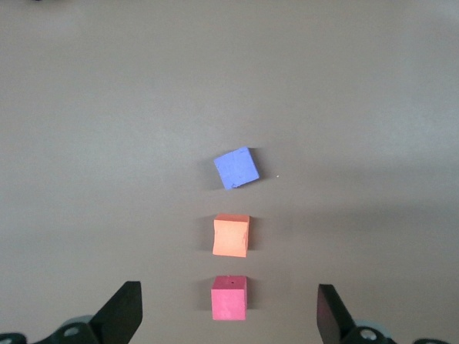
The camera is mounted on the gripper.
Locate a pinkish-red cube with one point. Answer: (229,297)
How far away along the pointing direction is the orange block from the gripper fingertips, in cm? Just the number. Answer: 35.2
